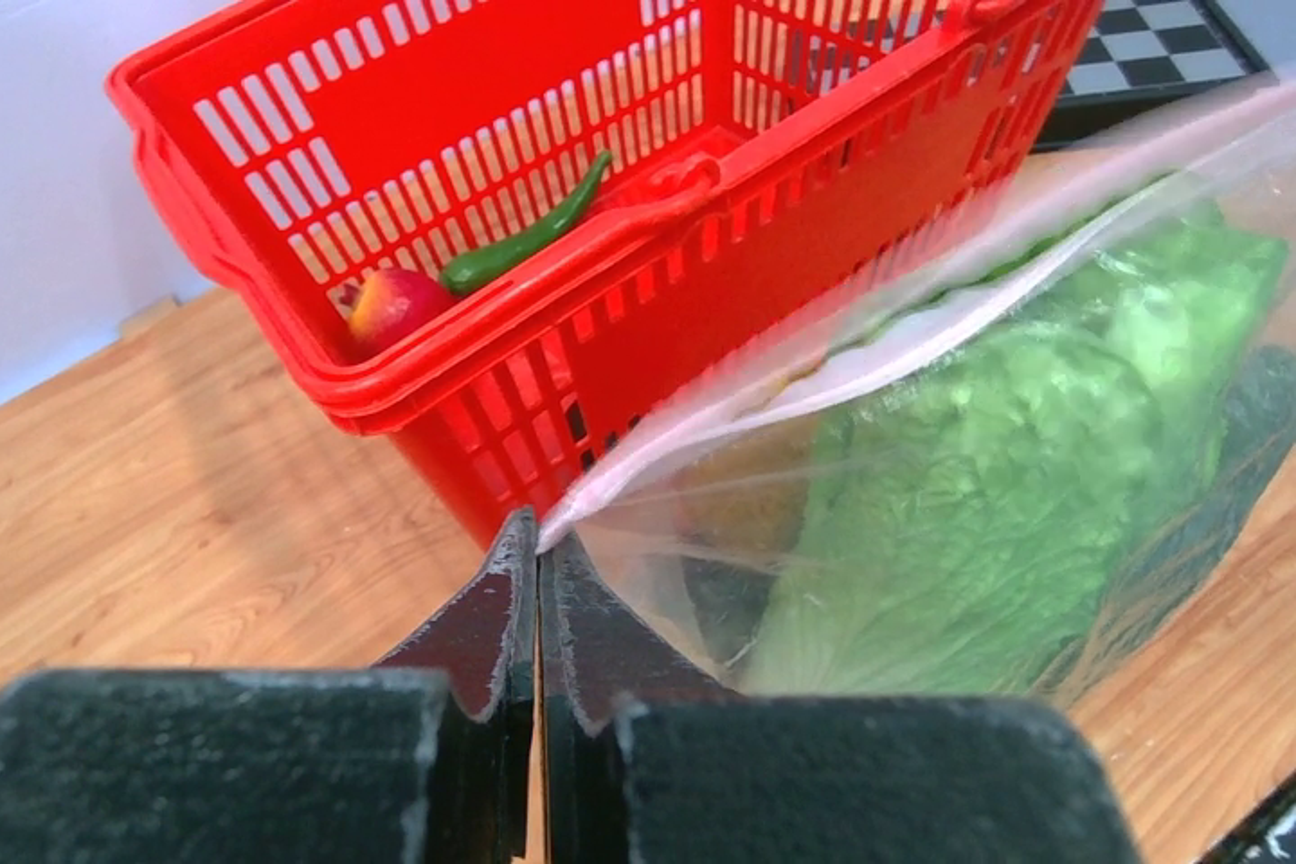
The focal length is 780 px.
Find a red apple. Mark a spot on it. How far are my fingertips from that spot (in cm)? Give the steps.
Where the fingertips would meet: at (539, 531), depth ≈ 14.9 cm
Red apple: at (402, 297), depth ≈ 51.8 cm
Forward = object depth − fingertip depth = 51.8 − 14.9 = 36.9 cm
Right of the fingertips ≈ -9.5 cm
Down from the fingertips ≈ -11.2 cm
Straight-line distance = √(forward² + right² + down²) = √(36.9² + (-9.5)² + (-11.2)²) = 39.7 cm
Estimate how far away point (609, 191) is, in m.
0.635
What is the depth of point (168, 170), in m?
0.341
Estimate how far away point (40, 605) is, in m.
0.519
